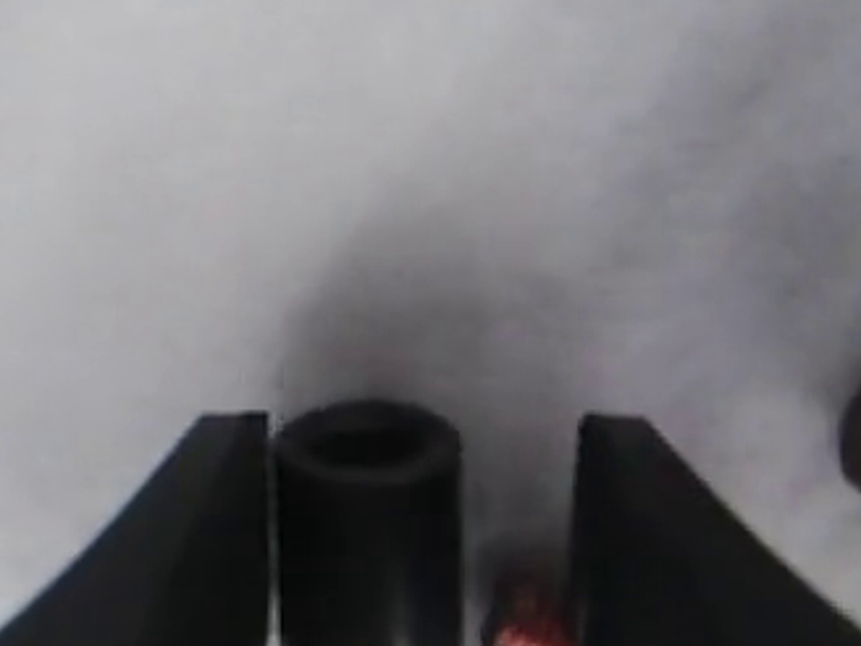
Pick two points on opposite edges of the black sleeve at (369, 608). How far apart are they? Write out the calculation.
Real size ≈ 1.6 cm
Edge pixels: (276, 610), (463, 607)
Size in pixels = √((463 − 276)² + (610 − 607)²) = 187 px
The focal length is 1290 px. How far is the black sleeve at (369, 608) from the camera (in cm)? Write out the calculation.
Depth = focal length × real size ÷ size in pixels = 1290 × 1.6 ÷ 187 = 11.0 cm
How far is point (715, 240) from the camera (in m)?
0.118
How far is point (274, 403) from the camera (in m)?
0.127
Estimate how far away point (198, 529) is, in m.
0.092
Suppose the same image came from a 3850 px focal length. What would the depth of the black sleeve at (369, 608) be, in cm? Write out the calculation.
Depth = focal length × real size ÷ size in pixels = 3850 × 1.6 ÷ 187 = 32.9 cm
